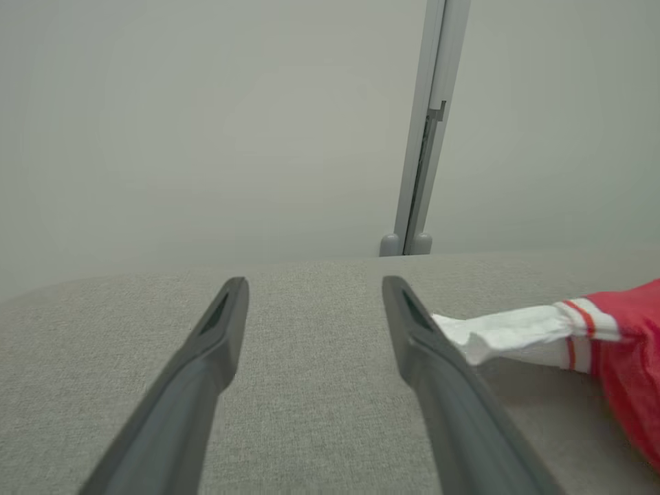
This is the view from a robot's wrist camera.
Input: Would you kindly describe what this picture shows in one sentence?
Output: Two gripper fingers reach over a grey fabric-like surface with a red and white cloth item lying on the right, in front of a plain pale wall or panel with metal uprights.
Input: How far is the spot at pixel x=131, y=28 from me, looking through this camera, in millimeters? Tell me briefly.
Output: That's 502 mm.
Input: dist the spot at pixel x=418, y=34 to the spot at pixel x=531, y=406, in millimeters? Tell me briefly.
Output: I'd say 572 mm.
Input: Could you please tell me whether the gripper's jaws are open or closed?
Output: The gripper's jaws are open, with a clear gap between them.
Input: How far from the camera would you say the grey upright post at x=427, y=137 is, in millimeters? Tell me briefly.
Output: Its depth is about 665 mm.
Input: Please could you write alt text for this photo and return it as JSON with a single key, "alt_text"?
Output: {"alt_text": "View between two dark gripper fingers of a grey textured surface, with a red and white fabric item at the right and a pale wall with metal uprights behind."}
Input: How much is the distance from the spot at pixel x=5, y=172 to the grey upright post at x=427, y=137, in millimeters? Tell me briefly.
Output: ~766 mm
